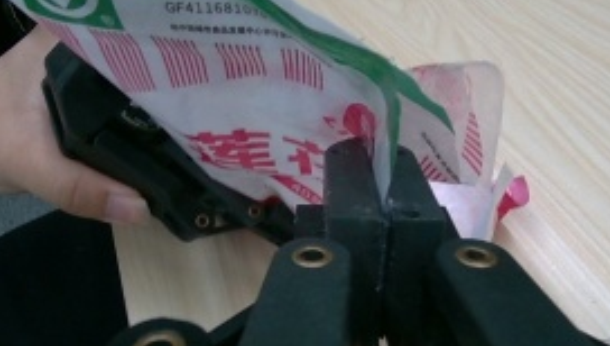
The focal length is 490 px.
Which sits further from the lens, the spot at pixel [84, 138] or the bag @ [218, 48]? the spot at pixel [84, 138]
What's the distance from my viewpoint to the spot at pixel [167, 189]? approximately 18.9 centimetres
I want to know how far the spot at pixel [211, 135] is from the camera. approximately 14.7 centimetres
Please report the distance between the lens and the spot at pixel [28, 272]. approximately 35.3 centimetres
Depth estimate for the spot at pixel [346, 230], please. approximately 8.1 centimetres
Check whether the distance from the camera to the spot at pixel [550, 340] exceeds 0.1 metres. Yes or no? no
